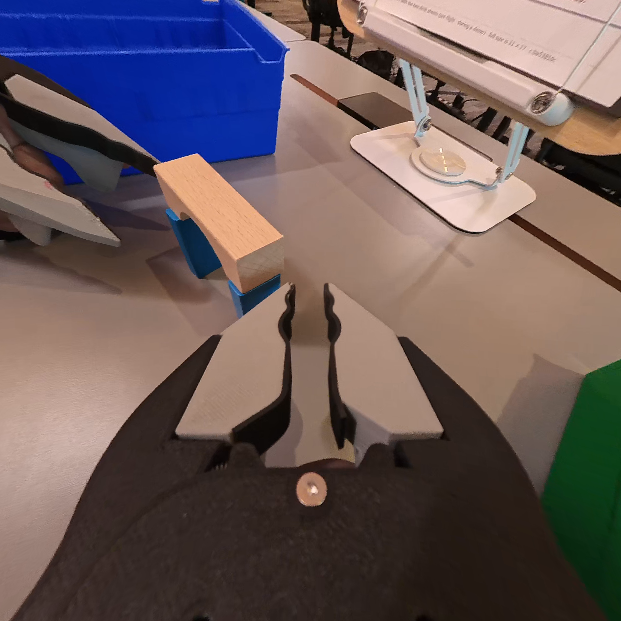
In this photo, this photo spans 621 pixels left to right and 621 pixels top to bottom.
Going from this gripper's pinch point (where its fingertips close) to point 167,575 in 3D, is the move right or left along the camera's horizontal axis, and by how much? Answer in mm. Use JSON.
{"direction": "left", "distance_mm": 21}

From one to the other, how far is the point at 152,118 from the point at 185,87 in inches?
1.76

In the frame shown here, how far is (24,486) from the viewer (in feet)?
0.463

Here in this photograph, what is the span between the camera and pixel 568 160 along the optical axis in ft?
3.895

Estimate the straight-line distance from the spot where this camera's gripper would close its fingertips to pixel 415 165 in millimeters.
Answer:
298

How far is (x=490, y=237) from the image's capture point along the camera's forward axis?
29.7 cm

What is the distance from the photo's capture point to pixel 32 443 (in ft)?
0.497

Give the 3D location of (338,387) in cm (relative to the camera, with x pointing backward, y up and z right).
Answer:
(-7.5, -2.2, 0.8)

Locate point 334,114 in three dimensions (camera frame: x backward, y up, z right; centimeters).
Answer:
(-41.7, 31.3, 3.8)

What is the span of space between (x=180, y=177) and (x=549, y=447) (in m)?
0.300

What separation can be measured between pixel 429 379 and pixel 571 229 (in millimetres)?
395

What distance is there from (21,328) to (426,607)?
0.269m

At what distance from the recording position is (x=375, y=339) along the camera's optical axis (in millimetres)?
94

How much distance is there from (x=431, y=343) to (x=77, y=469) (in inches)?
9.83

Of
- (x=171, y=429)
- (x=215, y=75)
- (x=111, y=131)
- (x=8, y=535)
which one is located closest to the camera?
(x=171, y=429)

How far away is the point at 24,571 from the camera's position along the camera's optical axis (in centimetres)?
12.5

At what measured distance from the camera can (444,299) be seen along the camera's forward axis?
242 mm

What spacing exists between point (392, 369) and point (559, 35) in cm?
26.3

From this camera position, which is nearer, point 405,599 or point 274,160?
point 405,599

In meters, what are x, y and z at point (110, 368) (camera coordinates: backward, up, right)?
(-0.178, -0.040, -0.137)

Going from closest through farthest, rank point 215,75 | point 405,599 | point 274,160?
point 405,599
point 215,75
point 274,160

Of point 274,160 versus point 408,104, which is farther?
point 408,104

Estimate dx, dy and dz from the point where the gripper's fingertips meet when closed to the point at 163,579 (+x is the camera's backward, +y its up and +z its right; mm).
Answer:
(113, -55, -22)

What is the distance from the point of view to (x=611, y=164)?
42.89 inches

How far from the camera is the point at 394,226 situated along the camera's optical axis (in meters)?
0.289

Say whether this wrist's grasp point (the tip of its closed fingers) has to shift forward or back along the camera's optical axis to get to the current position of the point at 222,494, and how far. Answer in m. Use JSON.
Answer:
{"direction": "back", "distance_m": 0.104}

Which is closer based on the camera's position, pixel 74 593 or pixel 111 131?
pixel 74 593
